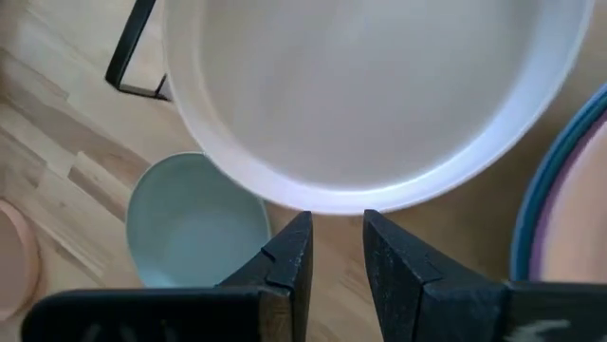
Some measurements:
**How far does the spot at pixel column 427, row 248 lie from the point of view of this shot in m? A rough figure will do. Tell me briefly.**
About 0.08m from the camera.

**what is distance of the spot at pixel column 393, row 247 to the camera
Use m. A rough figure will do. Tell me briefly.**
It's about 0.08m away.

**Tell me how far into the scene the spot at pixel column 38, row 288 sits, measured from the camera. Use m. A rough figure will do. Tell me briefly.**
It's about 0.44m away.

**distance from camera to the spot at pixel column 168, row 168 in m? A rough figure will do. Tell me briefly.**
The depth is 0.36m.

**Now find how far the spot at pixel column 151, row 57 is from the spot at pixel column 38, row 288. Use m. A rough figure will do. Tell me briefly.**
About 0.37m apart.

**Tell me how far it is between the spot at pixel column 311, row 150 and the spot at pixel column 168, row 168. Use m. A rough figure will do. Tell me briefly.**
They're about 0.25m apart.

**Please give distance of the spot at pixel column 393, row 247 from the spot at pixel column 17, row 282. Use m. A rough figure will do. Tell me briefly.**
Straight line: 0.60m.

